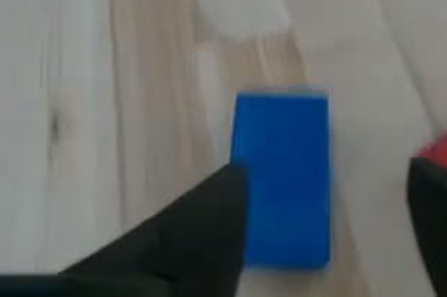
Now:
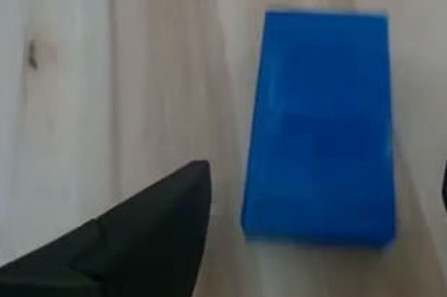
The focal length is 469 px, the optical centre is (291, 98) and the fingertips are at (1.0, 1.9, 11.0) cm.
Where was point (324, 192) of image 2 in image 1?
[280, 229]
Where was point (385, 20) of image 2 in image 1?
[326, 100]
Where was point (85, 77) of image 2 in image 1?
[97, 145]
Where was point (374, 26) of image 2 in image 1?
[317, 105]
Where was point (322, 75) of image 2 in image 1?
[279, 141]
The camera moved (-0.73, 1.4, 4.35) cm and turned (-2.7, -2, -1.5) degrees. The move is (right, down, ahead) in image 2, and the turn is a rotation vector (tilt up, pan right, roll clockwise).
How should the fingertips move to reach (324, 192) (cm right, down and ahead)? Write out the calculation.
In image 1: (280, 229)
Lens distortion: small
Without the rotation = (280, 229) rotated by (2.7, 2, 1.5) degrees = (293, 205)
Shift in x = 293 - 324 = -31 px
Pixels from centre = 293 - 291 = 2 px
Depth = (focal length · move right - pixels from centre · move ahead) / shift = (469 · (-0.73) - 2 · 4.35) / (-31) = (-342.37 - 8.7) / (-31) = -351.07 / (-31) = 11.3 cm
Right of the camera = (x - centre x) · depth / focal length = (324 - 291) · 11.3 / 469 = 0.8 cm
Down from the camera = (y - centre y) · depth / focal length = (192 - 98) · 11.3 / 469 = 2.3 cm
From the fingertips = (right, down, depth) - fingertips = (0.8, 2.3, 11.3) - (1.0, 1.9, 11.0) = (-0.2, 0.4, 0.3) cm
Between the fingers? yes
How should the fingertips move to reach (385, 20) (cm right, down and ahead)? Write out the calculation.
In image 1: (326, 100)
Lens distortion: small
Without the rotation = (326, 100) rotated by (2.7, 2, 1.5) degrees = (343, 79)
Shift in y = 79 - 20 = 59 px
Pixels from centre = 79 - 98 = -19 px
Depth = (focal length · move down - pixels from centre · move ahead) / shift = (469 · 1.4 - (-19) · 4.35) / 59 = (656.6 - (-82.65)) / 59 = 739.25 / 59 = 12.5 cm
Right of the camera = (x - centre x) · depth / focal length = (385 - 291) · 12.5 / 469 = 2.5 cm
Down from the camera = (y - centre y) · depth / focal length = (20 - 98) · 12.5 / 469 = -2.1 cm
From the fingertips = (right, down, depth) - fingertips = (2.5, -2.1, 12.5) - (1.0, 1.9, 11.0) = (1.5, -4.0, 1.5) cm
Between the fingers? no
